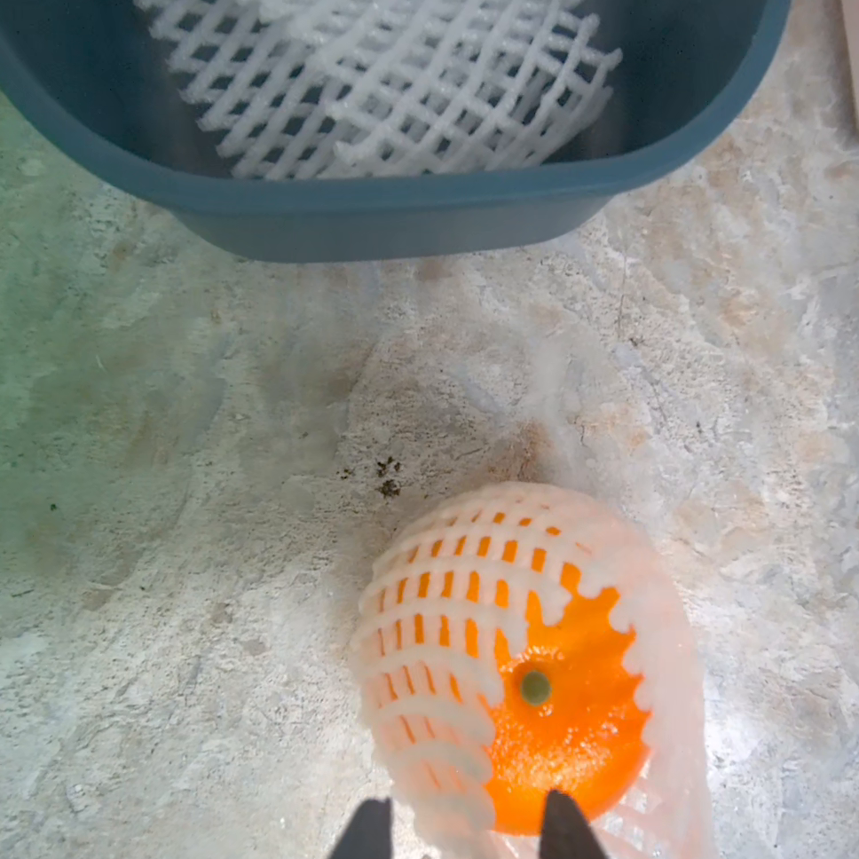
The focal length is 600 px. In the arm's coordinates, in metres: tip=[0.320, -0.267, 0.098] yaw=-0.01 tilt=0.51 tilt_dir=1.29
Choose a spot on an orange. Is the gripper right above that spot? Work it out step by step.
Orange: at (571, 721)
Going straight down, the gripper lands at: (454, 752)
Gap right in the picture ≈ 0.024 m
Gap up in the picture ≈ 0.004 m
Picture right, in the arm's axes = (cos(yaw), sin(yaw)) = (cos(-0.01), sin(-0.01)) = (1.000, -0.010)
Picture up, in the arm's axes = (-sin(yaw), cos(yaw)) = (0.010, 1.000)
Move = gap right * picture right + gap up * picture up = 0.024 * (1.000, -0.010) + 0.004 * (0.010, 1.000) = (0.024, 0.004) m
Goal = tip + move = (0.320, -0.267) + (0.024, 0.004) = (0.344, -0.263) m
Distance to move = sqrt(0.024^2 + 0.004^2) = 0.024 m
Lined up (within 0.02 m)? 0.024 >= 0.02, so no
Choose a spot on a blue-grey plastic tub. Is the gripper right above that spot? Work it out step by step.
Blue-grey plastic tub: at (689, 0)
Going straight down, the gripper lands at: (454, 752)
Gap right in the picture ≈ 0.060 m
Gap up in the picture ≈ 0.161 m
Picture right, in the arm's axes = (cos(yaw), sin(yaw)) = (cos(-0.01), sin(-0.01)) = (1.000, -0.010)
Picture up, in the arm's axes = (-sin(yaw), cos(yaw)) = (0.010, 1.000)
Move = gap right * picture right + gap up * picture up = 0.060 * (1.000, -0.010) + 0.161 * (0.010, 1.000) = (0.062, 0.160) m
Goal = tip + move = (0.320, -0.267) + (0.062, 0.160) = (0.382, -0.107) m
Distance to move = sqrt(0.062^2 + 0.160^2) = 0.172 m
Lined up (within 0.02 m)? 0.172 >= 0.02, so no
